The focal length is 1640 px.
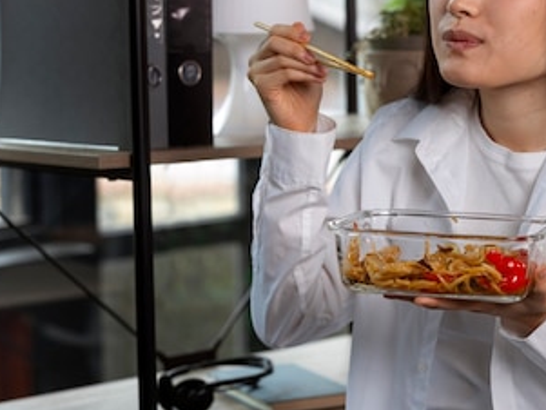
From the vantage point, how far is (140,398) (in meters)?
1.96

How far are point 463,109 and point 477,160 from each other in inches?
2.5

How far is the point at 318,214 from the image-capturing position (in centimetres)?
169

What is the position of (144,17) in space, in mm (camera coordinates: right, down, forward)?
(-150, -219, 1914)

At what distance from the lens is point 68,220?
9.48 feet

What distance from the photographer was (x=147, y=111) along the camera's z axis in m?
1.92

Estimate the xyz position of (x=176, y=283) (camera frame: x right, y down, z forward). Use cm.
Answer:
(-18, 15, 303)

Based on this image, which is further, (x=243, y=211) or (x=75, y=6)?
(x=243, y=211)

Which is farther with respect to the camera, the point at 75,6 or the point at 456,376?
the point at 75,6

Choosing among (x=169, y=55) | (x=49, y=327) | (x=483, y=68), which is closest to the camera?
(x=483, y=68)

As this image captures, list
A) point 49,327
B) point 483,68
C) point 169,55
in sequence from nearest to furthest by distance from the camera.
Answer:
point 483,68
point 169,55
point 49,327

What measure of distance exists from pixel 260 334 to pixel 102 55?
0.44 m

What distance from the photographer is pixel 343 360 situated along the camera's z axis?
2491mm

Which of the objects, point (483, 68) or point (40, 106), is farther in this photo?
point (40, 106)

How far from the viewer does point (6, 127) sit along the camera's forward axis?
2165 mm

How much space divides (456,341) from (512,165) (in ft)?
0.62

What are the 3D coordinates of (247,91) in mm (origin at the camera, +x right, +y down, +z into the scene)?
(-34, -153, 2207)

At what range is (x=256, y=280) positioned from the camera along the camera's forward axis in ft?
5.64

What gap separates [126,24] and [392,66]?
487mm

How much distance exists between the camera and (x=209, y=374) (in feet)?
7.67

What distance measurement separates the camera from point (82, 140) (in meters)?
2.01

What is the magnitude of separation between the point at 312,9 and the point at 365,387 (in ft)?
4.83

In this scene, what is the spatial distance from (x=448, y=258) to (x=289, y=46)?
0.34 metres
